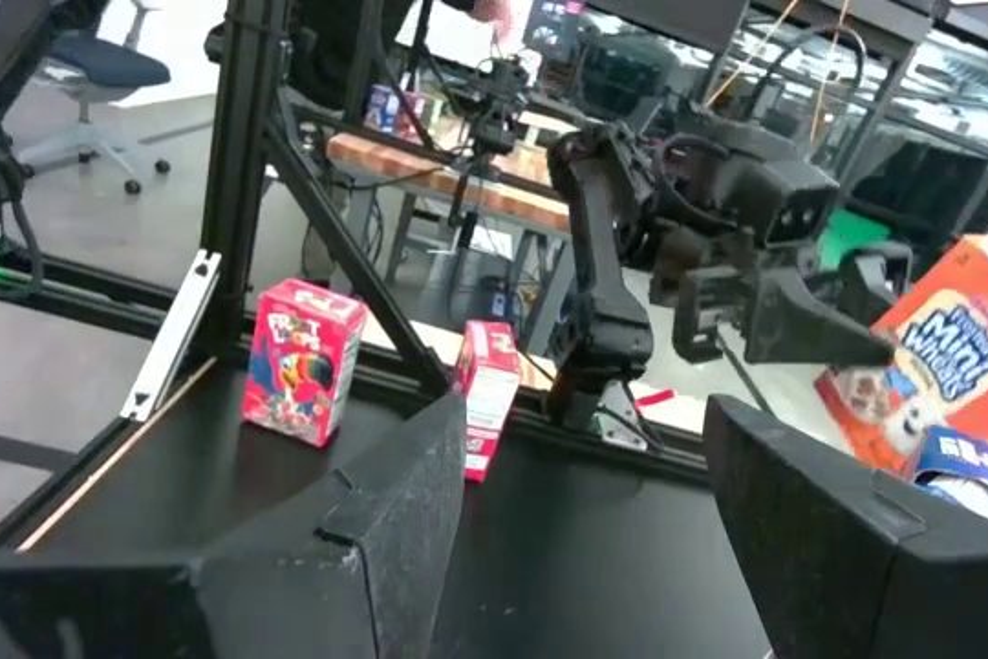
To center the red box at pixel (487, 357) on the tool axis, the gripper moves 5.6 cm to the left and 14.0 cm down.
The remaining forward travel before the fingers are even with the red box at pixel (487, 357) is 35.1 cm.
